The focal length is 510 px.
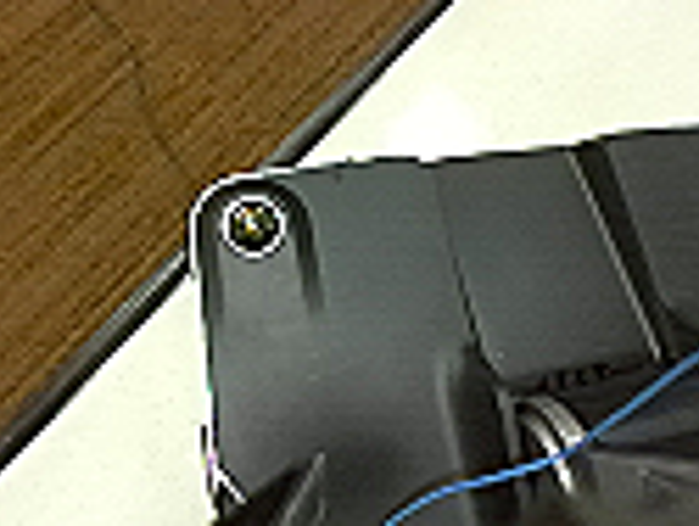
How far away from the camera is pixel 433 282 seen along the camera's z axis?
0.45m

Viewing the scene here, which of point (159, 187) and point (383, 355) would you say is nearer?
point (383, 355)

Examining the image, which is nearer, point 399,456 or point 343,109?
point 399,456

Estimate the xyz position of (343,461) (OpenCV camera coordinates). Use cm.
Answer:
(-0.4, 16.0, 40.9)

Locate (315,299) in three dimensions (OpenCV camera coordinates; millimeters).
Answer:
(-28, 32, 446)

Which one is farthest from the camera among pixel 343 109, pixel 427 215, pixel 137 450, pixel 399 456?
pixel 343 109

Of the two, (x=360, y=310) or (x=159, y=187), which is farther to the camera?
(x=159, y=187)

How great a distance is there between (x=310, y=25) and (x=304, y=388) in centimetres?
60.7

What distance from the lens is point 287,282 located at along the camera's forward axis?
0.45 meters

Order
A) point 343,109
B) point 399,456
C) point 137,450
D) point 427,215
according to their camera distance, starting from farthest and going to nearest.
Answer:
point 343,109 > point 137,450 > point 427,215 > point 399,456

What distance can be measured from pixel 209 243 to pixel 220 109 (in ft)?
1.24

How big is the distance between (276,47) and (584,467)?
71.3cm

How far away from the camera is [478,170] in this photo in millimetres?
530

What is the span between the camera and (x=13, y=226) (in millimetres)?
704

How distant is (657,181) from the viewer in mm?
503

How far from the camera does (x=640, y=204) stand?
49.6 cm

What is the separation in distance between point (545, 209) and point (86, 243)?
587mm

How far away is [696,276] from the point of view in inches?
18.80

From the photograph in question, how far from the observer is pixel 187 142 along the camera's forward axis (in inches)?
29.37

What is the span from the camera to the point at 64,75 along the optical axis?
2.451ft

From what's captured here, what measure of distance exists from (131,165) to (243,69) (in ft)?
0.70

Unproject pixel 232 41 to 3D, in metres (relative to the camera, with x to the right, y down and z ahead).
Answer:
(-0.175, -0.333, 0.782)

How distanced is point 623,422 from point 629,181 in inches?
11.08
